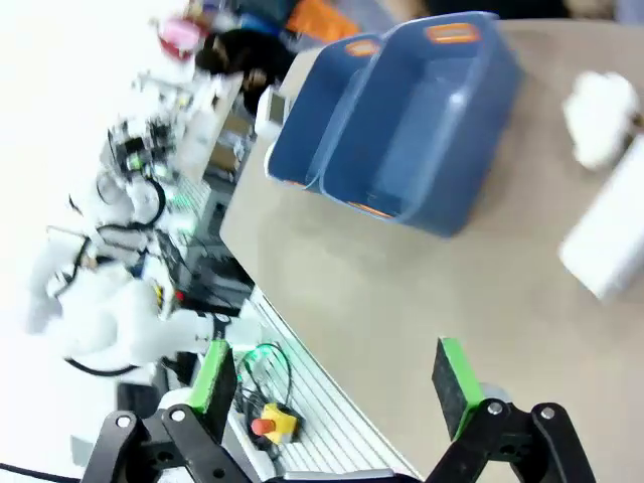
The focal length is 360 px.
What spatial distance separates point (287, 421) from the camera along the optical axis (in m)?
0.746

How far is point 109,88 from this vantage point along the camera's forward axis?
10.370 feet

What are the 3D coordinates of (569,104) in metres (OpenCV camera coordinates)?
(0.257, -0.151, 0.297)

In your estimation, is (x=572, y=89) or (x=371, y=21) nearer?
(x=572, y=89)

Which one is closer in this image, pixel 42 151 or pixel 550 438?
pixel 550 438

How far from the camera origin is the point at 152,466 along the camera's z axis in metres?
0.087

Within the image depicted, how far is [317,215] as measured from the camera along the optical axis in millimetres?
659

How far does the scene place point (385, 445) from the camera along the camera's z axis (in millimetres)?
564

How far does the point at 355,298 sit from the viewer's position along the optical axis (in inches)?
20.53

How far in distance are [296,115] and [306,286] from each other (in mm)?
320

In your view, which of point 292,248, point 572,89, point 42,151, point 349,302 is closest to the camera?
point 572,89

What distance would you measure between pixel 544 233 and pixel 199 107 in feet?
7.120

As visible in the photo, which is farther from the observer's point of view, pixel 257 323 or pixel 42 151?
pixel 42 151

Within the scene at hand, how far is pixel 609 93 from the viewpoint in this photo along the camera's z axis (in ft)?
0.820

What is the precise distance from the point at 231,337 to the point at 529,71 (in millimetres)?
887

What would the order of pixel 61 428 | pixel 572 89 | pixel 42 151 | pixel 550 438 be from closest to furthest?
1. pixel 550 438
2. pixel 572 89
3. pixel 61 428
4. pixel 42 151

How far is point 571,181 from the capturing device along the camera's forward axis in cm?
30.8

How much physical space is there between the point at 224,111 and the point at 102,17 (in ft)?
9.115

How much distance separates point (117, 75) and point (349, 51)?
146.21 inches

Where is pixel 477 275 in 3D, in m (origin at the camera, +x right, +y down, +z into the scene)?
(0.170, 0.029, 0.376)

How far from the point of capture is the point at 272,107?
847 millimetres

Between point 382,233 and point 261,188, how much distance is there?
18.43 inches

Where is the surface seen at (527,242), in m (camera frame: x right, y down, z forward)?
(0.212, -0.007, 0.336)
